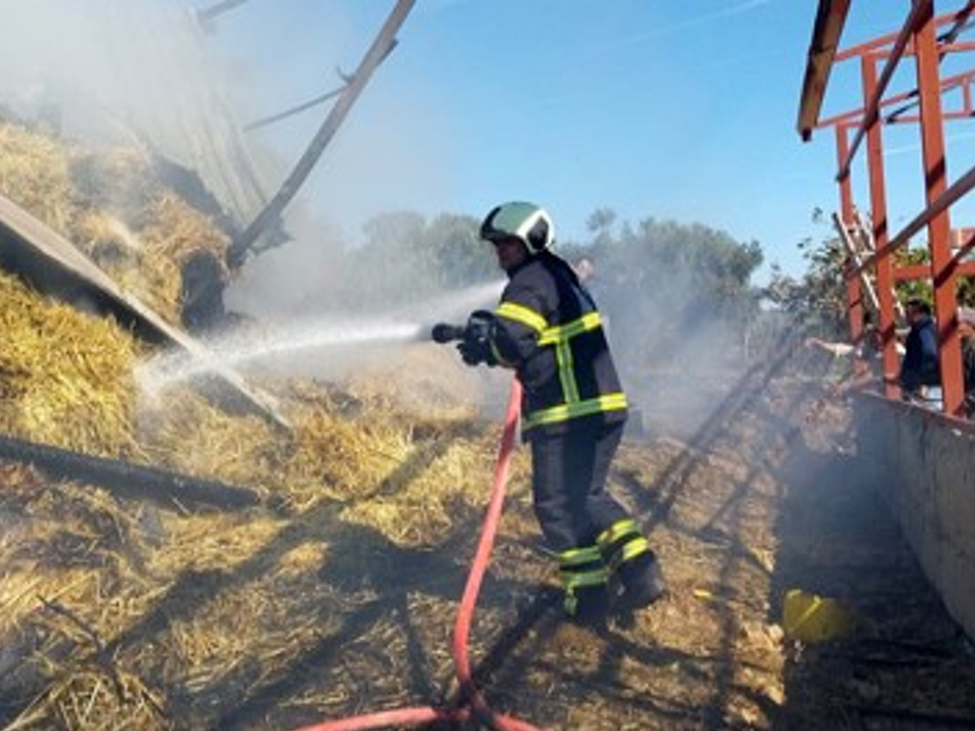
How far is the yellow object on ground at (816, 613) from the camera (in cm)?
485.9
